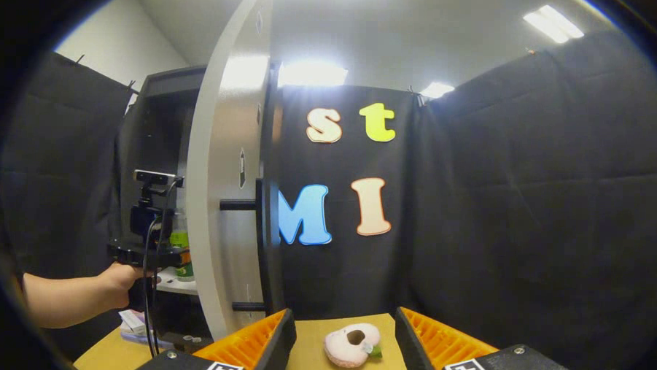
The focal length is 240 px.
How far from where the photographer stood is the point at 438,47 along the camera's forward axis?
4.615 feet

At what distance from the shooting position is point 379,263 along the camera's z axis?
1.016 metres

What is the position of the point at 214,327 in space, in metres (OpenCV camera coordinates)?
(-0.104, 0.136, 0.149)

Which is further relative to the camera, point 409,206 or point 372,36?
point 372,36

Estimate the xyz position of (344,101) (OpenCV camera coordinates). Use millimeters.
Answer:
(89, -570, 1322)

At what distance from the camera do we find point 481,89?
2.788ft

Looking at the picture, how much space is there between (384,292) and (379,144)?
0.861 metres

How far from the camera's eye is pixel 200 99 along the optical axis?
0.564 ft

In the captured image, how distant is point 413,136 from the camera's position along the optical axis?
123.3cm

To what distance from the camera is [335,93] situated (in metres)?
1.346

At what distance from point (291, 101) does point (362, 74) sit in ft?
2.074

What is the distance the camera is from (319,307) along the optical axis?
0.934 metres

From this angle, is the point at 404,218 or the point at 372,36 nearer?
the point at 404,218

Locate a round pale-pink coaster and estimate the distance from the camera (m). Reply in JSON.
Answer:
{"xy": [351, 344], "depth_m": 0.503}

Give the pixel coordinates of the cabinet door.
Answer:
[224, 187]

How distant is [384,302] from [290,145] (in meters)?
1.000

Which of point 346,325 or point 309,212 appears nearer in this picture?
point 346,325

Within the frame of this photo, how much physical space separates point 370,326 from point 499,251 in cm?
54.8

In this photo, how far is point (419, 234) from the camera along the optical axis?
3.332 feet
